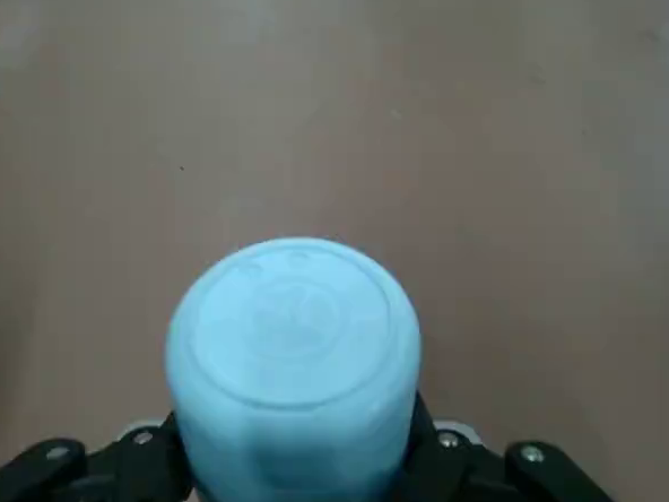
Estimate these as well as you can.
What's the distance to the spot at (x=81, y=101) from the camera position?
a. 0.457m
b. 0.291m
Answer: a
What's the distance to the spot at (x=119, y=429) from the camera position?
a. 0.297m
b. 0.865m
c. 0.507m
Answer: a
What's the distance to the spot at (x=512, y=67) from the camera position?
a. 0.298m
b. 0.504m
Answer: b
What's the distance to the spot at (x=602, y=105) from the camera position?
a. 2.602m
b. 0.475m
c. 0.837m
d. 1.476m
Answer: b
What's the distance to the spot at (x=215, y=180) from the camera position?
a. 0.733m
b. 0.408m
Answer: b
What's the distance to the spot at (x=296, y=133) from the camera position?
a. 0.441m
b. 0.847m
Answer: a
